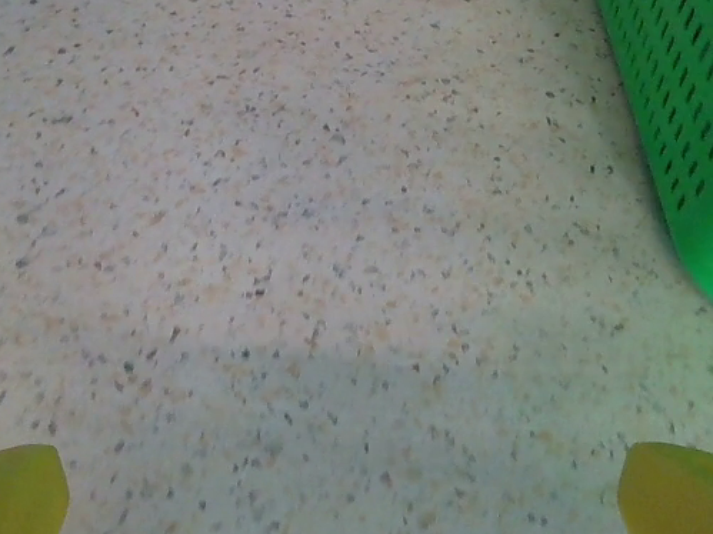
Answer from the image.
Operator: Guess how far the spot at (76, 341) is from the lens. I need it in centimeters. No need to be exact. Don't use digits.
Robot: sixteen centimetres
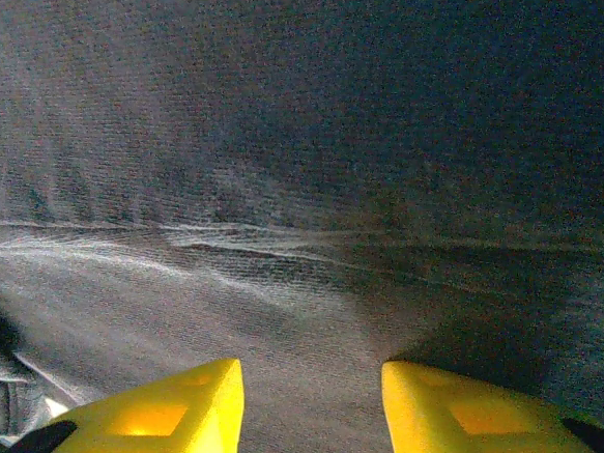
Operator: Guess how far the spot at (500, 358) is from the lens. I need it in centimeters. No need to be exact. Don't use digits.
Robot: seven centimetres
